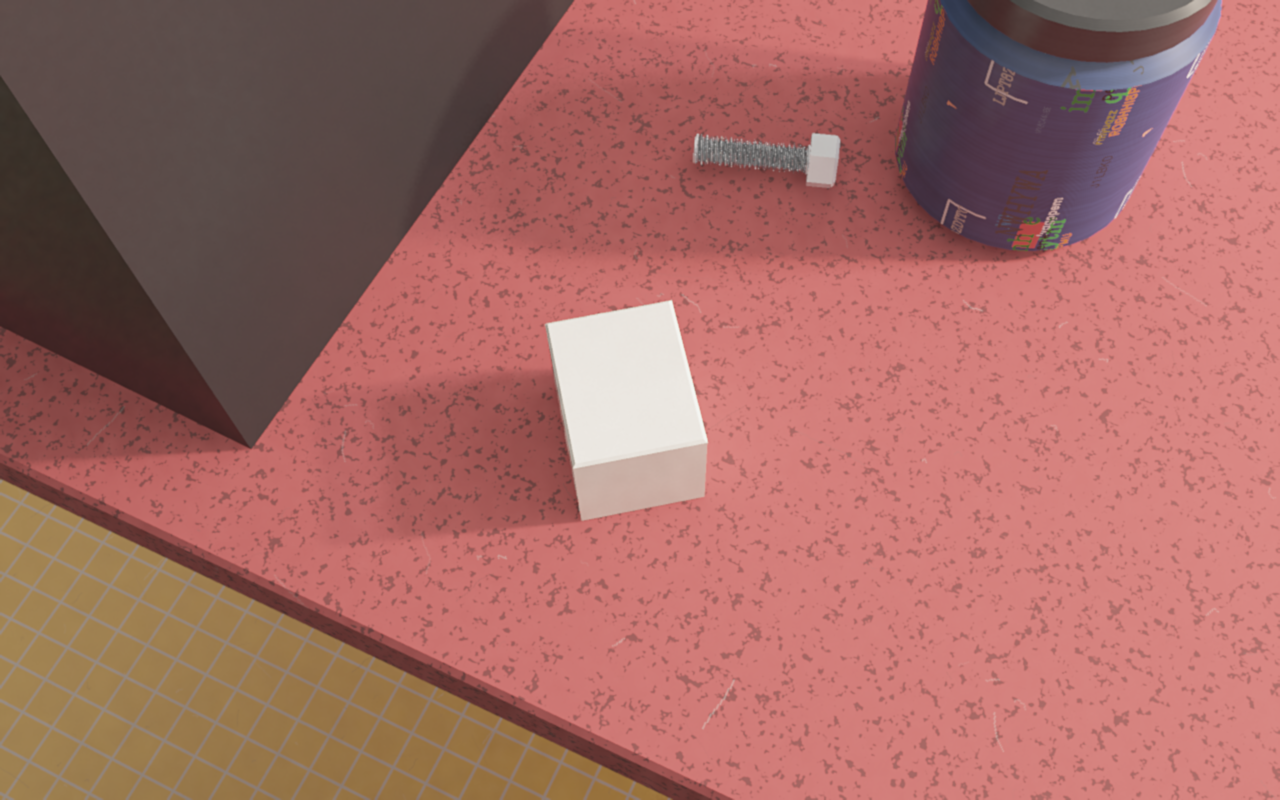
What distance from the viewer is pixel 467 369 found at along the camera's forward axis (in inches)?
15.36

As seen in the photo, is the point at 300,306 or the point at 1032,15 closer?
the point at 1032,15

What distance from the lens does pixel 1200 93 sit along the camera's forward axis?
0.43 m

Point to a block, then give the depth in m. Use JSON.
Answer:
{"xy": [628, 410], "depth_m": 0.340}

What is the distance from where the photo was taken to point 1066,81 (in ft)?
1.10

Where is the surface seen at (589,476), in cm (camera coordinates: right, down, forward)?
(-1.4, 2.0, 34.0)

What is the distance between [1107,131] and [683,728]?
7.84 inches

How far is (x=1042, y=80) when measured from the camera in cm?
33.6

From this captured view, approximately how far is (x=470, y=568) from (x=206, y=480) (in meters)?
0.09

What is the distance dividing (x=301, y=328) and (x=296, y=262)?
0.082 feet

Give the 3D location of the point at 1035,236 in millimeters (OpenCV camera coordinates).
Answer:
(122, -50, 392)

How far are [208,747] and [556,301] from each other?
0.81 metres

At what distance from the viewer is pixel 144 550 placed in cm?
115.2

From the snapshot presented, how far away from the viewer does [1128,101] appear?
1.114 feet

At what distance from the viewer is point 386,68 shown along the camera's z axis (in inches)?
14.25

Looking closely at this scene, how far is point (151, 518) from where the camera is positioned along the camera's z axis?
36.9cm

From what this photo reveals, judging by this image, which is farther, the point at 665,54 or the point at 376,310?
the point at 665,54

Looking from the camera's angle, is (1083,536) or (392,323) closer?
(1083,536)
